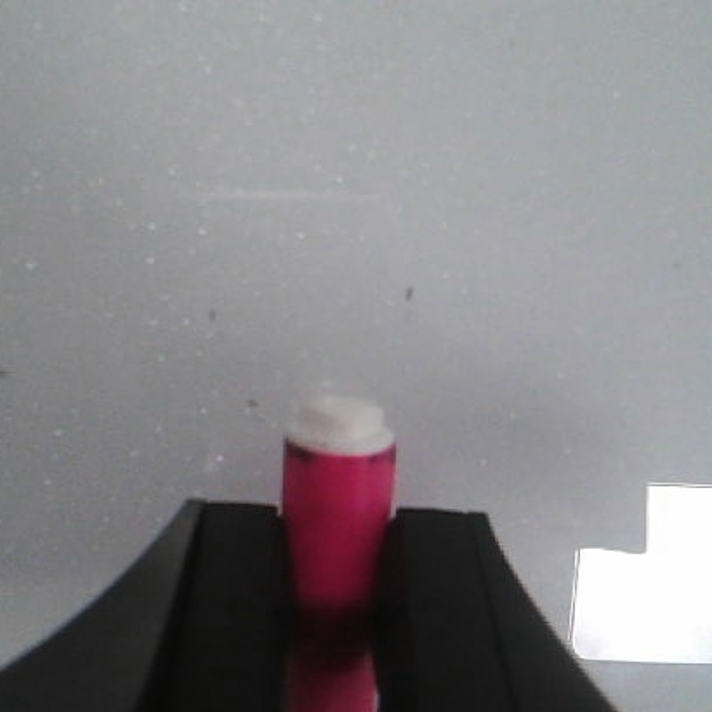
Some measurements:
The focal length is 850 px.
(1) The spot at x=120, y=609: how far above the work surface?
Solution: 4.6 centimetres
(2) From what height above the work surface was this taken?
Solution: 13.0 centimetres
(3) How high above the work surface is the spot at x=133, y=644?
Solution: 5.2 centimetres
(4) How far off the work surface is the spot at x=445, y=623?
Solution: 4.4 centimetres
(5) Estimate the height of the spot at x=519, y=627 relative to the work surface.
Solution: 4.3 centimetres
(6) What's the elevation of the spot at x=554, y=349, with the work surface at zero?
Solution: 0.0 centimetres
